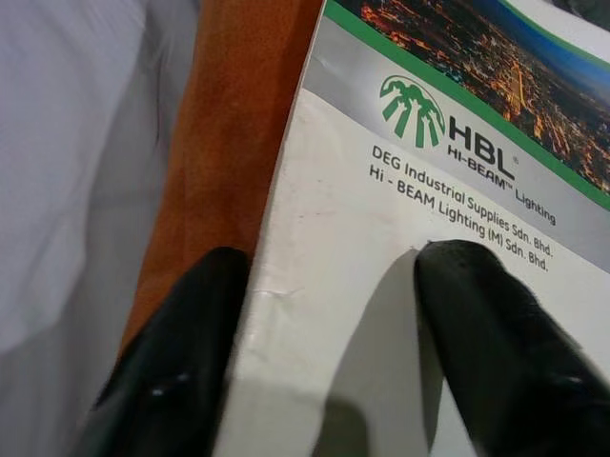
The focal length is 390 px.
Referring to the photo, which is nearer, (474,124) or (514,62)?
(474,124)

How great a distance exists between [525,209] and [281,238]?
0.091 meters

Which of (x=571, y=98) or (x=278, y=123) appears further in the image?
(x=571, y=98)

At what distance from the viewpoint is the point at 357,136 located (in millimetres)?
107

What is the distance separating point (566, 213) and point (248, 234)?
116 mm

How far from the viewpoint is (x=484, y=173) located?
0.413 feet

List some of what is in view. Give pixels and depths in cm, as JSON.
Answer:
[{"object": "white cover", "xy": [362, 286], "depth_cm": 9.1}]

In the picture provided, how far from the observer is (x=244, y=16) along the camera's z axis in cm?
12.9

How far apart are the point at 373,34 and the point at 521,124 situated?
0.222 feet

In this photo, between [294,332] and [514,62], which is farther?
[514,62]

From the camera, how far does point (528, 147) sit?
0.142 meters

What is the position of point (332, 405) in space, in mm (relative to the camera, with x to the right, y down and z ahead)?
(5, 36, 77)

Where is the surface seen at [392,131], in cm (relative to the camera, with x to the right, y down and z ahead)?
(2.5, -2.8, 11.4)

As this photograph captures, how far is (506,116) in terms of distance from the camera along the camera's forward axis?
0.142 meters

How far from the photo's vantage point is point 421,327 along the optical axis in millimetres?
95

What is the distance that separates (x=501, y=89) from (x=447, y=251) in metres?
0.091

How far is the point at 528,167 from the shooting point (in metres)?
0.138

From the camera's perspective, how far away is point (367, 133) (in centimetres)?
10.9
